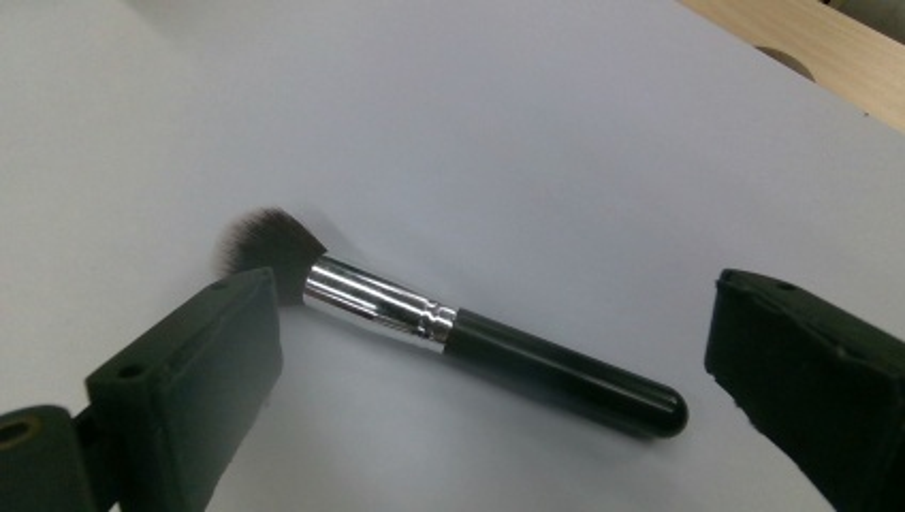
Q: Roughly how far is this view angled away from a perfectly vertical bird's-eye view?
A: 26 degrees
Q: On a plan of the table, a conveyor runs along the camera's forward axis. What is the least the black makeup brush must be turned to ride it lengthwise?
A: 69 degrees
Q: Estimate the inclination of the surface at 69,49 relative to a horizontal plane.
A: 0 degrees
